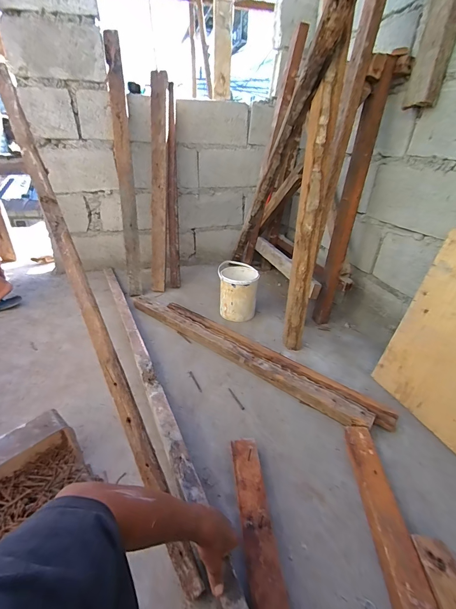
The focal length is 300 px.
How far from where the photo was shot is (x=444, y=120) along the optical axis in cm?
93.8

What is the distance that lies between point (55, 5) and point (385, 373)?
199.1cm

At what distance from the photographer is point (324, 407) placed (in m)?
0.888

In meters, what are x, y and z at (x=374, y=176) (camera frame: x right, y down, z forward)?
(0.606, -0.529, 1.229)

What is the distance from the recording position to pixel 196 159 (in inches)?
65.90

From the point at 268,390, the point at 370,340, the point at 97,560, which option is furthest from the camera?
the point at 370,340

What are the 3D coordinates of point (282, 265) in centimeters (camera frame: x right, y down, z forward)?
(27.7, -19.4, 149.6)

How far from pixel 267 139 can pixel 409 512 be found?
1742 millimetres

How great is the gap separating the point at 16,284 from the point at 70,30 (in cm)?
123.3

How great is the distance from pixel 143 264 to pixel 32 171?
1040mm

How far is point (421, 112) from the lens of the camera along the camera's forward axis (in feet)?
3.315

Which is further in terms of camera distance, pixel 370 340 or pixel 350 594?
pixel 370 340

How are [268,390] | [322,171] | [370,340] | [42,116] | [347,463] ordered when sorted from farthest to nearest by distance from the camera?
[42,116]
[370,340]
[268,390]
[322,171]
[347,463]

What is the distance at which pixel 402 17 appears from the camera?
1061mm

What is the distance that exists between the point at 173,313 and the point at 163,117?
950mm

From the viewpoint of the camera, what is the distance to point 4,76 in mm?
916

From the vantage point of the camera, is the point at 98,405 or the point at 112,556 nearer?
the point at 112,556

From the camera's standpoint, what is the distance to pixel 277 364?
1.052 m

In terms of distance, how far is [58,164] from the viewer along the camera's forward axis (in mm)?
1494

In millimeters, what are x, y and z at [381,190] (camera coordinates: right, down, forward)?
(619, -457, 1197)

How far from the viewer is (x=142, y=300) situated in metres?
1.397

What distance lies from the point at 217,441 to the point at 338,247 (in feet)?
2.966

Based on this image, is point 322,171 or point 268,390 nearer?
point 322,171
